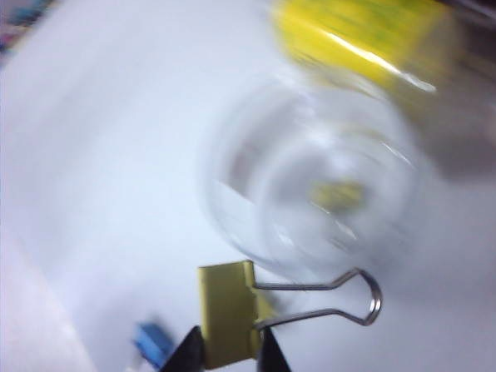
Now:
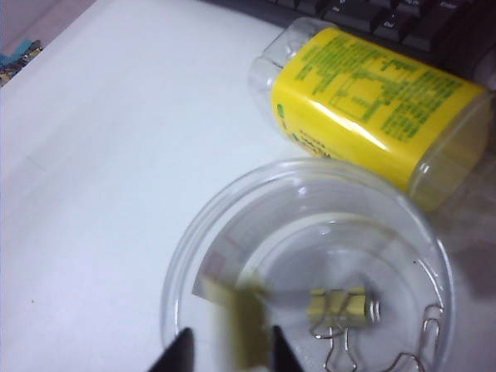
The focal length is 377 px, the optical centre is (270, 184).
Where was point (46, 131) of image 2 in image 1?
[73, 73]
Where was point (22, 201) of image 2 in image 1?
[60, 133]
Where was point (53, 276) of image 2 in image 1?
[97, 191]
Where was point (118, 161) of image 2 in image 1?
[143, 95]
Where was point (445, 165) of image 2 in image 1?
[415, 67]
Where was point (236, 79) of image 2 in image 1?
[244, 16]
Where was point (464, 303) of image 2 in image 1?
[431, 182]
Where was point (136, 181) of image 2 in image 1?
[161, 110]
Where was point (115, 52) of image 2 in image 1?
out of view
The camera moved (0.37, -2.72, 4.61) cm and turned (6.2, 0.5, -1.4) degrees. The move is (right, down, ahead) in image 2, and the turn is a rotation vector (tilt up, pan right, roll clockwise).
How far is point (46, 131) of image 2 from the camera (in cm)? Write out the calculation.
Same point in image 1: (73, 73)
Lens distortion: small
Without the rotation = (73, 73) rotated by (-6.2, -0.5, 1.4) degrees = (76, 111)
Shift in x = 76 − 46 = 30 px
Pixels from centre = 76 − 270 = -194 px
Depth = (focal length × move right − pixels from centre × move ahead) ÷ shift = (377 × 0.37 − (-194) × 4.61) ÷ 30 = (139.49 − (-894.34)) ÷ 30 = 1033.83 ÷ 30 = 34.5 cm
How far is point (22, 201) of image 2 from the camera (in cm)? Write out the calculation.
Same point in image 1: (60, 133)
Lens distortion: small
Without the rotation = (60, 133) rotated by (-6.2, -0.5, 1.4) degrees = (58, 169)
Shift in x = 58 − 22 = 36 px
Pixels from centre = 58 − 270 = -212 px
Depth = (focal length × move right − pixels from centre × move ahead) ÷ shift = (377 × 0.37 − (-212) × 4.61) ÷ 36 = (139.49 − (-977.32)) ÷ 36 = 1116.81 ÷ 36 = 31.0 cm
